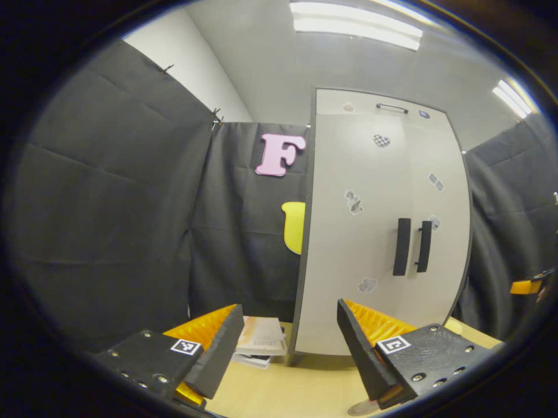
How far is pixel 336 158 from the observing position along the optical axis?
16.91 inches

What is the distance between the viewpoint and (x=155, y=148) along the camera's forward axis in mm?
656

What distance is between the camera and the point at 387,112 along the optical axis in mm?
436

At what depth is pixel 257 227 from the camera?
3.020 ft

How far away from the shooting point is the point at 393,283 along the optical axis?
349 mm

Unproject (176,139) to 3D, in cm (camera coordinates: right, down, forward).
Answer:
(-51.9, -40.5, 78.1)

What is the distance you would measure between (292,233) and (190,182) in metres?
0.60

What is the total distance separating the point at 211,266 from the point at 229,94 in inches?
77.11

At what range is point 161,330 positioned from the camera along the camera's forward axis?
0.55 m

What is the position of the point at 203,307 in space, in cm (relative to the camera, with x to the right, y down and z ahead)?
(-39.1, 56.6, 76.6)

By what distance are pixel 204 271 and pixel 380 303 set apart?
0.77m

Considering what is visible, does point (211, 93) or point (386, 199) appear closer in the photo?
point (386, 199)

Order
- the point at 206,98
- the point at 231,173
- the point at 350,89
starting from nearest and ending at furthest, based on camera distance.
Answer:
the point at 350,89 → the point at 231,173 → the point at 206,98

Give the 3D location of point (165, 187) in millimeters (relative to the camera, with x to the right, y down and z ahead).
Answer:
(-520, -112, 732)

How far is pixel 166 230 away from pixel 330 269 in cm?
70.9

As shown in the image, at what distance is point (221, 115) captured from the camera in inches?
45.20

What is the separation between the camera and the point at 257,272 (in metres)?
0.86

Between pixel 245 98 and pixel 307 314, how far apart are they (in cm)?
255.7

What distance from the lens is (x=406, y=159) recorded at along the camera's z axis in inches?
15.33

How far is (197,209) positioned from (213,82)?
1.42 meters

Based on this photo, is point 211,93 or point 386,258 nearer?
point 386,258

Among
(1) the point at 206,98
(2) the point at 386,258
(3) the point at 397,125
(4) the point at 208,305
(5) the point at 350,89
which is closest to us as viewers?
(2) the point at 386,258

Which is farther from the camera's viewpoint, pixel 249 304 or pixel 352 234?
pixel 249 304
